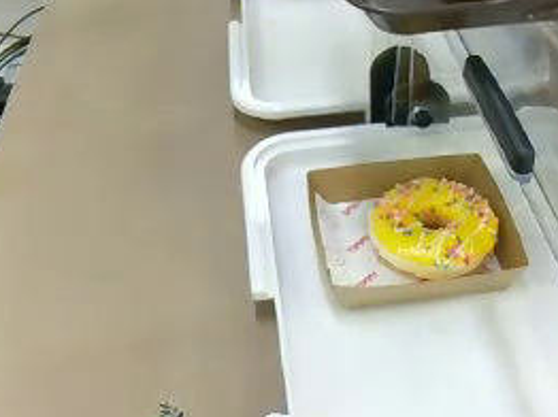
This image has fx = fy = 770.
Question: Is the yellow-glazed donut lost if only the right half of the frame is kept?
Answer: no

Question: Stitching this image onto the left end of a panorama, would the yellow-glazed donut sit nearer the stitch line than the far edge?
Answer: yes

Question: If the image centre were the origin and the x-axis pointed left, would the cardboard box at (369, 179)'s x value be positive or negative?
Answer: negative

